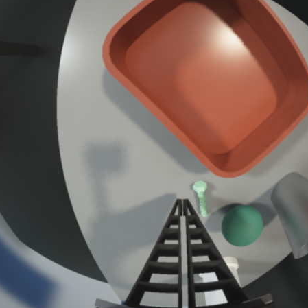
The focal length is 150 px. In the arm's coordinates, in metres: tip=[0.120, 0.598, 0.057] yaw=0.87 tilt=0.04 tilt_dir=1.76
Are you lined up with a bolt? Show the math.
Bolt: pixel (200, 189)
Going straight down, the gripper lands at: (181, 187)
Offset right in the image ~ 0.018 m
Offset up in the image ~ 0.008 m
Image right, in the arm's axes = (cos(yaw), sin(yaw)) = (cos(0.87), sin(0.87)) = (0.645, 0.764)
Image up, in the arm's axes = (-sin(yaw), cos(yaw)) = (-0.764, 0.645)
Move = offset right * image right + offset up * image up = 0.018 * (0.645, 0.764) + 0.008 * (-0.764, 0.645) = (0.005, 0.019) m
Target = tip + move = (0.120, 0.598) + (0.005, 0.019) = (0.125, 0.617) m
Distance to move = sqrt(0.005**2 + 0.019**2) = 0.01965 m
Lined up (within 0.02 m)? 0.01965 < 0.02, so yes
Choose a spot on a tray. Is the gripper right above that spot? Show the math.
Tray: pixel (213, 72)
Going straight down, the gripper lands at: (181, 187)
Offset right in the image ~ 0.026 m
Offset up in the image ~ 0.118 m
Image right, in the arm's axes = (cos(yaw), sin(yaw)) = (cos(0.87), sin(0.87)) = (0.645, 0.764)
Image up, in the arm's axes = (-sin(yaw), cos(yaw)) = (-0.764, 0.645)
Move = offset right * image right + offset up * image up = 0.026 * (0.645, 0.764) + 0.118 * (-0.764, 0.645) = (-0.073, 0.096) m
Target = tip + move = (0.120, 0.598) + (-0.073, 0.096) = (0.047, 0.694) m
Distance to move = sqrt((-0.073)**2 + 0.096**2) = 0.121 m
Lined up (within 0.02 m)? 0.121 >= 0.02, so no
